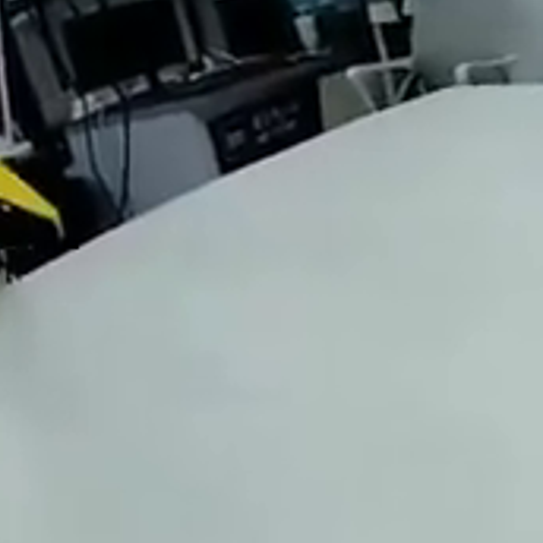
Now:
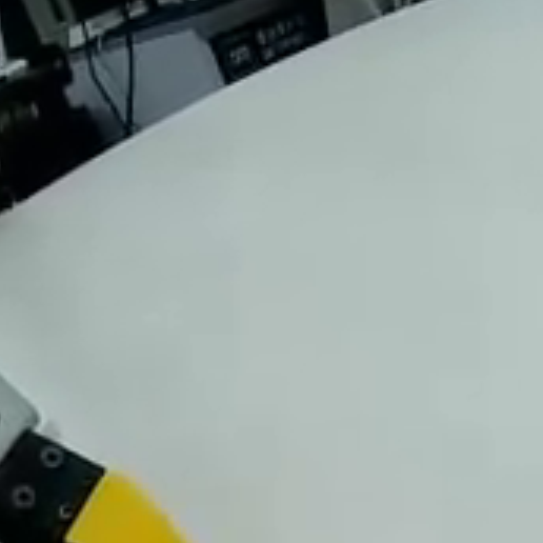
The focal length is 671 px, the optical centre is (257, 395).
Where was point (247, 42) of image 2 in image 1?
[243, 126]
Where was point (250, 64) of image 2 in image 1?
[245, 149]
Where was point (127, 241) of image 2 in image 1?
[113, 323]
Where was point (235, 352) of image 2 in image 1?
[196, 427]
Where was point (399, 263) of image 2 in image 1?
[341, 358]
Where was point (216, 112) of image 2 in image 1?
[202, 204]
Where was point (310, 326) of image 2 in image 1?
[260, 409]
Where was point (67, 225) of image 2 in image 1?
[61, 303]
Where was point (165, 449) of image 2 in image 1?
[133, 503]
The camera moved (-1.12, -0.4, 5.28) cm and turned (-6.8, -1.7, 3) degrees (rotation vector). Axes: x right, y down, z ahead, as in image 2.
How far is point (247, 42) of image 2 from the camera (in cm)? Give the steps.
In image 1: (243, 126)
Lens distortion: too large to triangulate
Depth by eye ≈ 195.3 cm
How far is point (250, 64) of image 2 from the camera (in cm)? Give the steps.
In image 1: (245, 149)
Lens distortion: too large to triangulate
Depth by eye ≈ 199.5 cm
